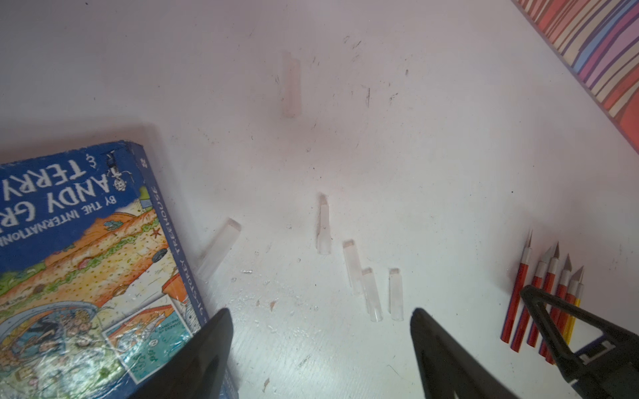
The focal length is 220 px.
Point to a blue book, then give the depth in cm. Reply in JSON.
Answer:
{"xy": [86, 259], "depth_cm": 12.8}

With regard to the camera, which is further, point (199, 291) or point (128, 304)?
point (199, 291)

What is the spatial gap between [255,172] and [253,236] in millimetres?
49

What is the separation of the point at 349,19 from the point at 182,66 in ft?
0.496

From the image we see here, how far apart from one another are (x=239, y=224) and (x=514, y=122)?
34.5cm

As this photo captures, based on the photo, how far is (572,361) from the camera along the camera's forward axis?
0.699 ft

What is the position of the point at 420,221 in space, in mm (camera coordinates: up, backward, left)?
(-25, -237, -107)

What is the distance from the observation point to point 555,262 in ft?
0.990

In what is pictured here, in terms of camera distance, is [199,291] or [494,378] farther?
[199,291]

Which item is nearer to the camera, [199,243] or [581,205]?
[199,243]

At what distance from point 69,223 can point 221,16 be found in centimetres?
16.7

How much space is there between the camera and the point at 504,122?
0.277 m

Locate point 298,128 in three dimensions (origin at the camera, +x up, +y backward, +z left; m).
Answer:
(0.055, -0.194, 0.019)

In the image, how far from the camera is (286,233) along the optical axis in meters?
0.192

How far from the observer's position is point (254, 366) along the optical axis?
0.608 feet

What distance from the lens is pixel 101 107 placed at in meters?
0.151

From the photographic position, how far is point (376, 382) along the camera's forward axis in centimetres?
22.3

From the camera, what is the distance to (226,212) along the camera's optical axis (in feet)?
0.579
